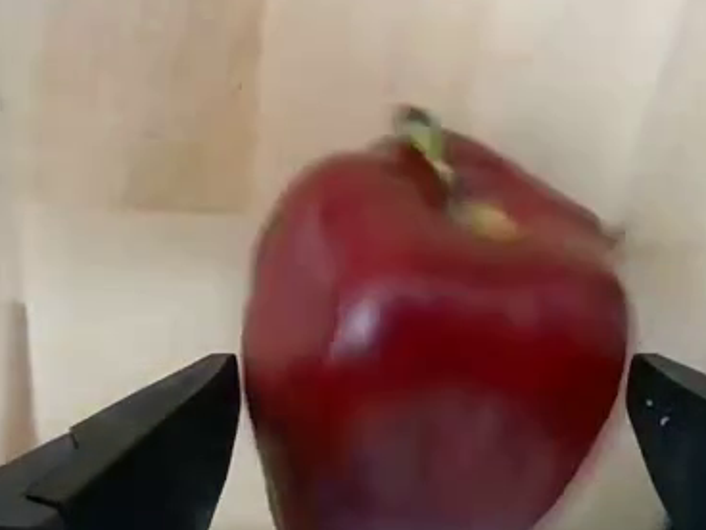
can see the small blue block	False
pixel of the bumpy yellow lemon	Not in the image
the spot at <235, 137> distance from viewpoint	13.1 centimetres
the spot at <649, 137> distance from lens	15.0 centimetres
